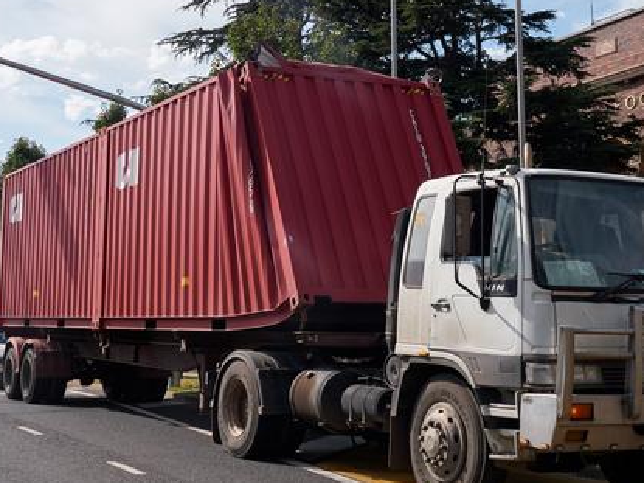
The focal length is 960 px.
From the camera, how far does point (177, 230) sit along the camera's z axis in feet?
37.2

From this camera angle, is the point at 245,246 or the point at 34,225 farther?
the point at 34,225

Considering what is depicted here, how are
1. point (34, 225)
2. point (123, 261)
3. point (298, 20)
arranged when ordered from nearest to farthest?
point (123, 261)
point (34, 225)
point (298, 20)

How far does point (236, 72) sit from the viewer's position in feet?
33.2

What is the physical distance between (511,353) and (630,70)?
18.3 metres

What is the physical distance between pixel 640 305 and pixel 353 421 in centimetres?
295

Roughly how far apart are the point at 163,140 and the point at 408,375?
5.51 meters

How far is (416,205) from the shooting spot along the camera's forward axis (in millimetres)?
7932

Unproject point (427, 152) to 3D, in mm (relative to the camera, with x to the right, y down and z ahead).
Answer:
(1144, -959, 10380)

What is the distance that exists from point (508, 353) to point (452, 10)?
16.0 m

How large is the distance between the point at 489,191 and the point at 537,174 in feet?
1.20

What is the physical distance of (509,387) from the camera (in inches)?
258

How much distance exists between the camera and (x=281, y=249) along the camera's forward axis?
934 cm

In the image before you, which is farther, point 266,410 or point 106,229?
point 106,229

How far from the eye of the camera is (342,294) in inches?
366

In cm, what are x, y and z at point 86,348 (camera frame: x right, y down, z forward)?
(-382, 173, 1560)

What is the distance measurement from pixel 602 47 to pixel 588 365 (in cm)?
1983

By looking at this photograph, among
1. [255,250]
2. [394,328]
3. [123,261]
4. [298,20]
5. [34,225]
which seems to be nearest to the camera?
[394,328]

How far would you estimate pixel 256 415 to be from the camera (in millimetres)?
9403

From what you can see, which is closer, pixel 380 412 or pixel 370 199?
pixel 380 412

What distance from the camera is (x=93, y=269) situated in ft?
45.7

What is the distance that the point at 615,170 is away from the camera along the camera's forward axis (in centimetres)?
2051

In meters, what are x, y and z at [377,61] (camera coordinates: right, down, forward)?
(1.29, -4.16, 22.17)
